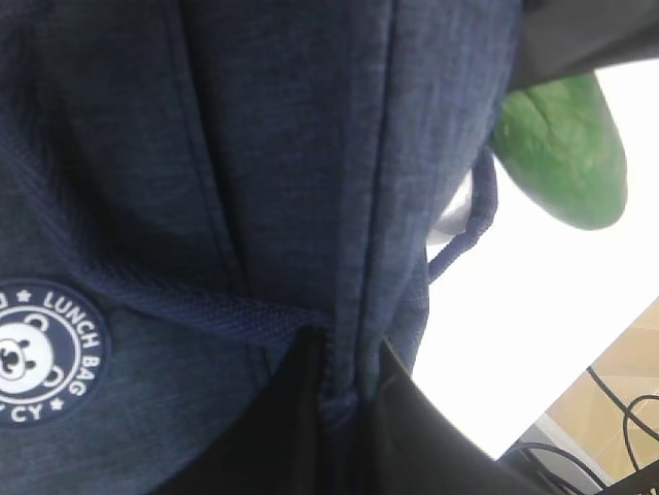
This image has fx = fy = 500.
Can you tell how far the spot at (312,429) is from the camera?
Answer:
80 millimetres
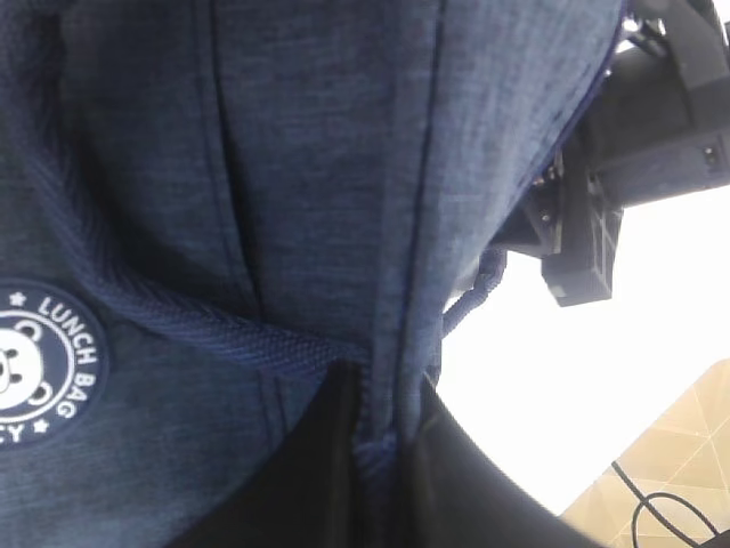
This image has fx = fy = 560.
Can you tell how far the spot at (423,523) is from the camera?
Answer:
66 millimetres
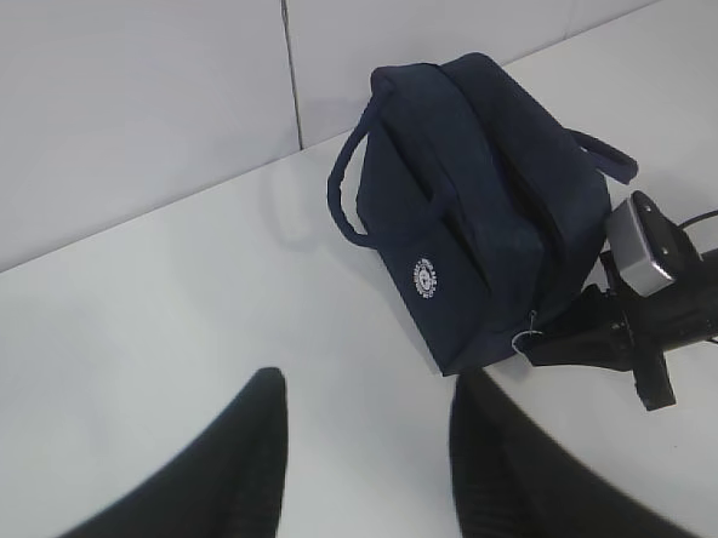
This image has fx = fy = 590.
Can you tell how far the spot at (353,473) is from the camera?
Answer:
475 millimetres
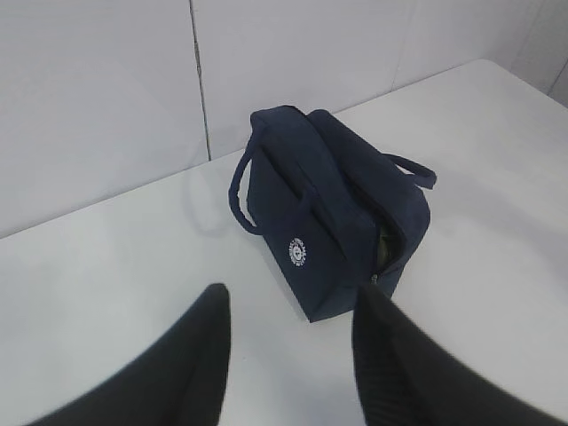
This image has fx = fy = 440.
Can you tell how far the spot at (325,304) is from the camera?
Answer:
501 millimetres
